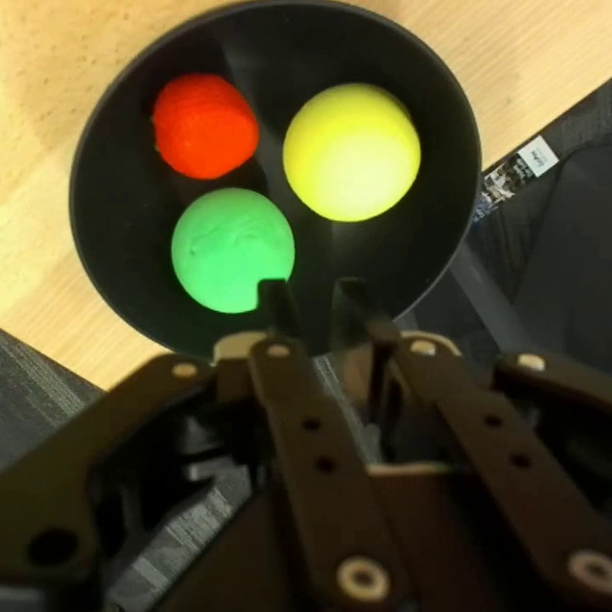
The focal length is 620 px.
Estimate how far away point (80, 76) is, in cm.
28.1
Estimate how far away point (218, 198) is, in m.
0.28
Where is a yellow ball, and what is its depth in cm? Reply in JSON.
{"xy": [352, 153], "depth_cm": 25.3}
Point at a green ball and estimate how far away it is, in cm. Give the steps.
Pixel: (231, 250)
Opposite edges: (184, 289), (278, 208)
Size in pixels = √((278 − 184)² + (289 − 208)²) = 124 px
Real size ≈ 5.6 cm
Depth = focal length × real size / size in pixels = 620 × 5.6 / 124 = 28.0 cm
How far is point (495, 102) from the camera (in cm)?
30.4
